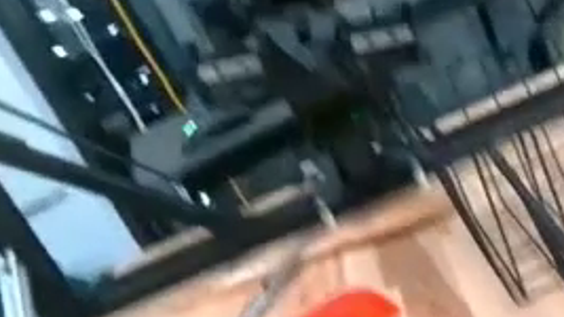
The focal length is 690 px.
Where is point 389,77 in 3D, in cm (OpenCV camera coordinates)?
(9.3, -6.9, 58.7)

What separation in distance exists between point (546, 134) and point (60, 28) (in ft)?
12.025

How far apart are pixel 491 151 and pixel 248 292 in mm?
297

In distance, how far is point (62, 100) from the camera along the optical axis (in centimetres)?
408.0

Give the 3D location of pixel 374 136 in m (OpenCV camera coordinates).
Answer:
(0.105, -0.024, 0.762)

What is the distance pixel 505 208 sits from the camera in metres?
0.576

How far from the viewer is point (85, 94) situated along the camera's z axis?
405.6 cm

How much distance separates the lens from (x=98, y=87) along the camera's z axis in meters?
4.048

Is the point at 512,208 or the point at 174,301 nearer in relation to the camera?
the point at 512,208

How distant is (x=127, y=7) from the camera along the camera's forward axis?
13.136ft

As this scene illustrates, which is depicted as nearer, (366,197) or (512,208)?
(512,208)

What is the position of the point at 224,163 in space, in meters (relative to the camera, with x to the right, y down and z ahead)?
(-0.088, 0.012, 1.200)

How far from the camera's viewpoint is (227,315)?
652 mm

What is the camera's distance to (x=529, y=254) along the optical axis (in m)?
0.482

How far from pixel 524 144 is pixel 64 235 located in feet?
9.682

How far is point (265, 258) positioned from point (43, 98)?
11.552 feet

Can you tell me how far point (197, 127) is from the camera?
1249mm

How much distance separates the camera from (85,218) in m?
3.408

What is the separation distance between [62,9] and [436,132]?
11.494ft

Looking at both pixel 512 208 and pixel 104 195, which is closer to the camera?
pixel 512 208

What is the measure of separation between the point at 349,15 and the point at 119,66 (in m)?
3.582
